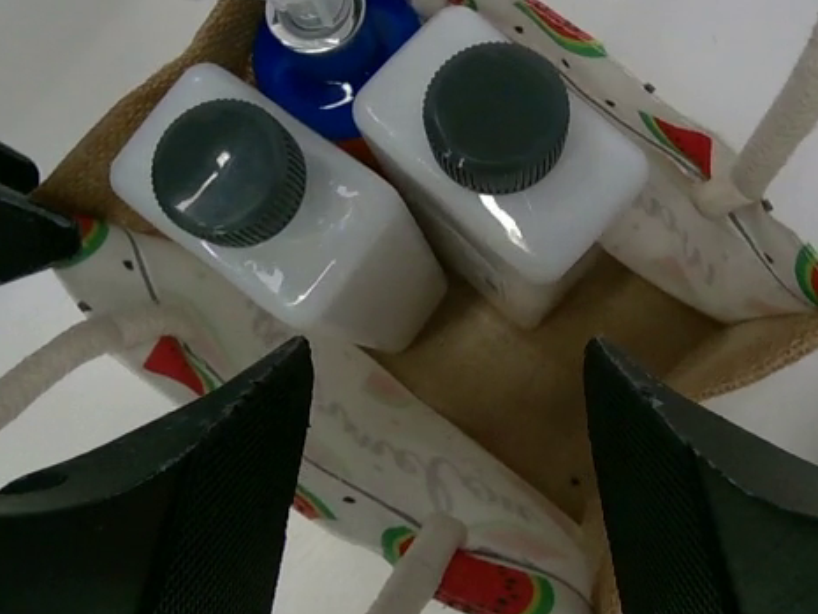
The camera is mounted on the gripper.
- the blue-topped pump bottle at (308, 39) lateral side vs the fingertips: Left
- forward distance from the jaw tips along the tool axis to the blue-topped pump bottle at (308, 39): 9 cm
